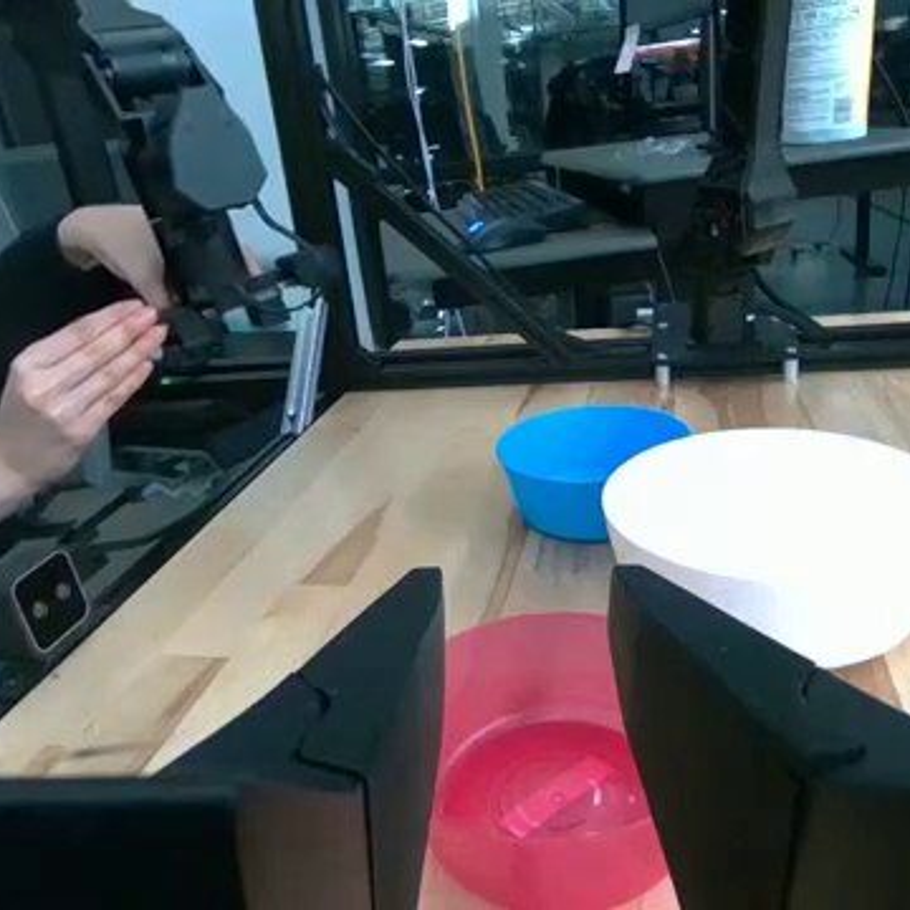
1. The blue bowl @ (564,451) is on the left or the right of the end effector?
right
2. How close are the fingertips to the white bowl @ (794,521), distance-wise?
14.8 in
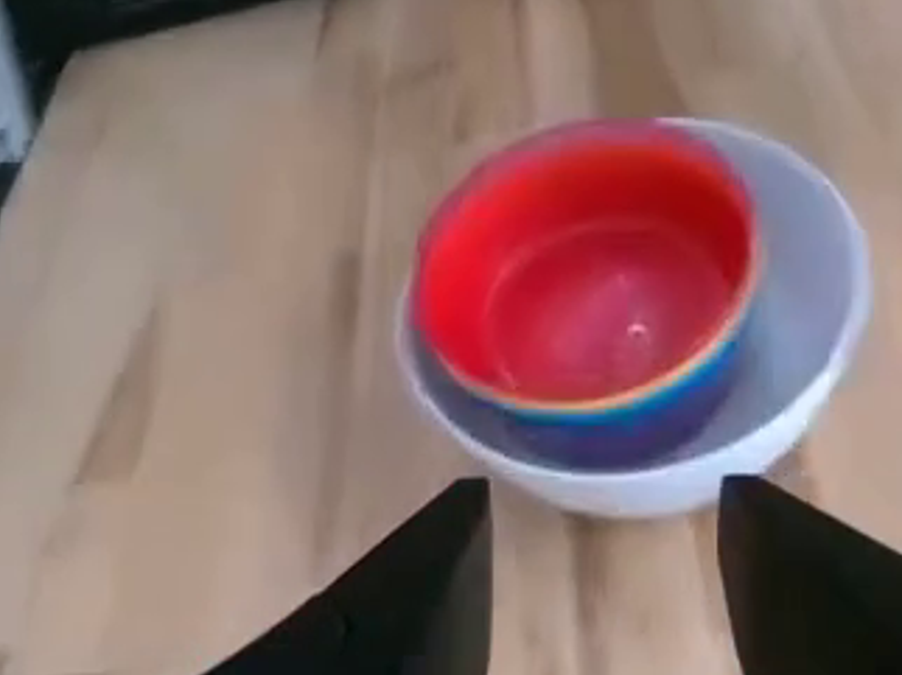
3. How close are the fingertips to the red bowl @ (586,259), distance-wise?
9.9 in
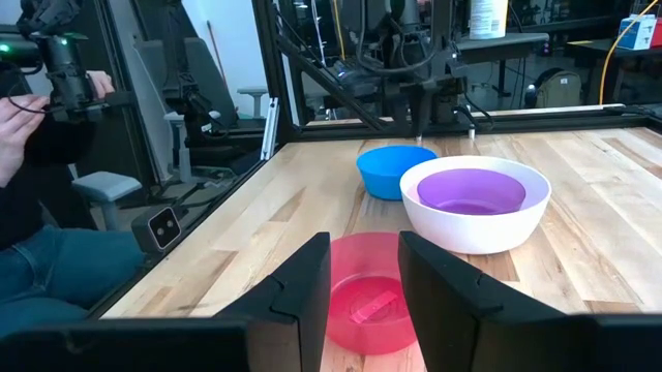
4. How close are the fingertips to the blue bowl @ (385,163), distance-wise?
17.4 in
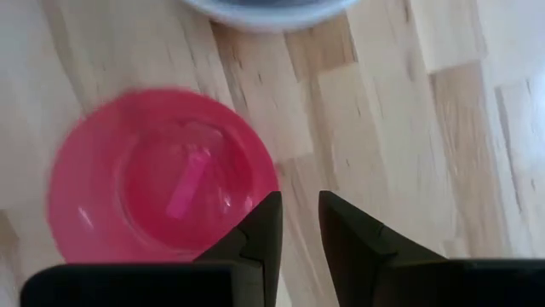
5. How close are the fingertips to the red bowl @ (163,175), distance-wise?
4.4 in
